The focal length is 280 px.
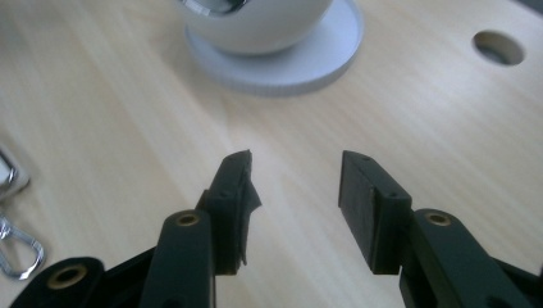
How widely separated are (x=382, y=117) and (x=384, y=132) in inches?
0.60

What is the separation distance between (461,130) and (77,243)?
291 millimetres

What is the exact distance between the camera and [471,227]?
0.18 metres

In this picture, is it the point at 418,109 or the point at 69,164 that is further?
the point at 418,109

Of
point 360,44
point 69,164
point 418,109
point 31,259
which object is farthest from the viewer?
point 360,44

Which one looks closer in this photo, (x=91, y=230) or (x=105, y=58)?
(x=91, y=230)

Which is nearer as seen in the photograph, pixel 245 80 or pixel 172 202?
pixel 172 202

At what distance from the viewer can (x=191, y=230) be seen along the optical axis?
65mm

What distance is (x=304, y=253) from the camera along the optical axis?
0.17 meters

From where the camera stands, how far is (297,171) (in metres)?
0.20

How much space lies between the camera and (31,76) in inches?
9.26

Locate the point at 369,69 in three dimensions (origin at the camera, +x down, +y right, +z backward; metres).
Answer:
(-0.077, 0.089, -0.250)

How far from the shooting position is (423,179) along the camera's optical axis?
7.83 inches

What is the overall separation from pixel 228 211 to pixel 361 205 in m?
0.04

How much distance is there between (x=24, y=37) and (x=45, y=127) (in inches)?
4.37

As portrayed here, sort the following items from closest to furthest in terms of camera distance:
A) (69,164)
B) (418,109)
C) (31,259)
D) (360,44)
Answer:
(31,259) → (69,164) → (418,109) → (360,44)

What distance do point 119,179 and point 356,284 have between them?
171mm

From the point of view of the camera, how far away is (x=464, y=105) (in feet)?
0.77

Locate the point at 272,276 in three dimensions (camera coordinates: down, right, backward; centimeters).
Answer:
(7.3, 0.1, -16.7)

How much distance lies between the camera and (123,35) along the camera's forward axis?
261mm

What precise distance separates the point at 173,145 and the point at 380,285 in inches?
6.61

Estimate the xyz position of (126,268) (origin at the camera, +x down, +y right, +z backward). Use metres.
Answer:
(0.026, -0.032, -0.062)

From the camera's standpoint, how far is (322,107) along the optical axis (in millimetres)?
228
